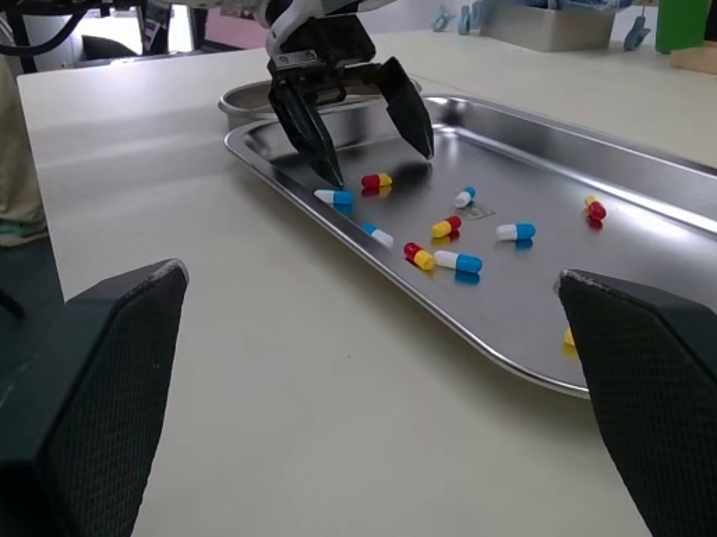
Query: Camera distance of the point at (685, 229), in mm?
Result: 294 mm
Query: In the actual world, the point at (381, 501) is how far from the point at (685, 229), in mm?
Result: 234 mm
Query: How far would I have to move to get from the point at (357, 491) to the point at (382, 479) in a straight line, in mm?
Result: 8 mm
